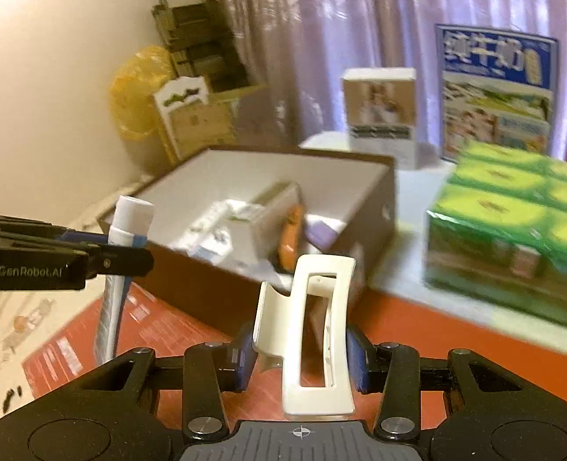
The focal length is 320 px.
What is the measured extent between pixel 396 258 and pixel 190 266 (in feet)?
0.85

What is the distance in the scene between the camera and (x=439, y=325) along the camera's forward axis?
31.1cm

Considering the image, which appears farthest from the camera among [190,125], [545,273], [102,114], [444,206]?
[102,114]

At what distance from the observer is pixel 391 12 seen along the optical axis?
114.2 centimetres

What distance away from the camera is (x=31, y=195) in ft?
4.16

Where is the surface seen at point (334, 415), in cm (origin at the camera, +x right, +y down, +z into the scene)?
(1.8, 6.7, 10.5)

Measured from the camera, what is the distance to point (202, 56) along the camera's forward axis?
5.694 ft

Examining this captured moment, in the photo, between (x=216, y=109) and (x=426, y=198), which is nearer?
(x=426, y=198)

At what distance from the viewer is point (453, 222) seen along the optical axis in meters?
0.30

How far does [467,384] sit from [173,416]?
0.30 metres

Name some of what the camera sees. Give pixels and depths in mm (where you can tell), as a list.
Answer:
- red mat (529, 358): 243 mm
- green pack (535, 238): 249 mm
- white hair clip (317, 335)

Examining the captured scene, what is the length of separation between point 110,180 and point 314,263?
1775mm

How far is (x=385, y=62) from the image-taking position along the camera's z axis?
4.328 ft

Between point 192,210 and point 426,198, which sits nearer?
point 426,198

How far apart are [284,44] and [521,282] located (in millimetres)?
1776

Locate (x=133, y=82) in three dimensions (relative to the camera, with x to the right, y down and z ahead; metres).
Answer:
(-0.730, -0.722, 1.362)

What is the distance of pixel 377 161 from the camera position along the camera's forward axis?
402mm

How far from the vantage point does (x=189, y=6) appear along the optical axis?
159.8cm
